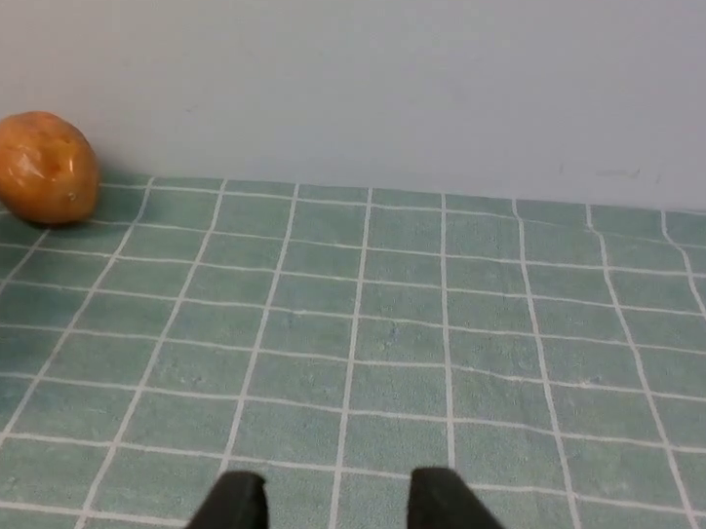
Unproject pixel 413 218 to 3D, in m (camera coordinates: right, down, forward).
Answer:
(0.037, -0.028, 0.550)

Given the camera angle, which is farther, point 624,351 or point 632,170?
point 632,170

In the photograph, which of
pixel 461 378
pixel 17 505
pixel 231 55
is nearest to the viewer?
pixel 17 505

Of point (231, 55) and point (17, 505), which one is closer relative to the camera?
point (17, 505)

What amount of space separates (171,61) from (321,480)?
29.7cm

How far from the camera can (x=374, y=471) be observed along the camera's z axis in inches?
14.12

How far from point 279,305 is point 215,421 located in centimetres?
9.7

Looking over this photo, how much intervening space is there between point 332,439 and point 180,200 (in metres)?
0.234

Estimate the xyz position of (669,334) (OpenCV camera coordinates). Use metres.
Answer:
(0.161, 0.036, 0.466)

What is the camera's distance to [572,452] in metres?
0.381

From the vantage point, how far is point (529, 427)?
1.285 ft

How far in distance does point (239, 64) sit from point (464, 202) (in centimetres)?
16.7

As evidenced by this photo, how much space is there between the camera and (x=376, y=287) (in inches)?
18.88

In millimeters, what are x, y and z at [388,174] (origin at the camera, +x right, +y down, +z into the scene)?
(23, -58, 575)

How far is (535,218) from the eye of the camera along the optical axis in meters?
0.562

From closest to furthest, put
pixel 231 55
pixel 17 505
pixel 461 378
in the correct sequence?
pixel 17 505 < pixel 461 378 < pixel 231 55

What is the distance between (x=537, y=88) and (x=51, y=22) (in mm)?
293

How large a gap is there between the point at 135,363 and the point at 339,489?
120 mm

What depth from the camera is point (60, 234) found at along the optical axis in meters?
0.502

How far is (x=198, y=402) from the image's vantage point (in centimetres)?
38.4

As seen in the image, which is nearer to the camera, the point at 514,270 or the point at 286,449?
the point at 286,449

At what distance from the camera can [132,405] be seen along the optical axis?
0.378m

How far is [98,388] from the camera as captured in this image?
386 millimetres
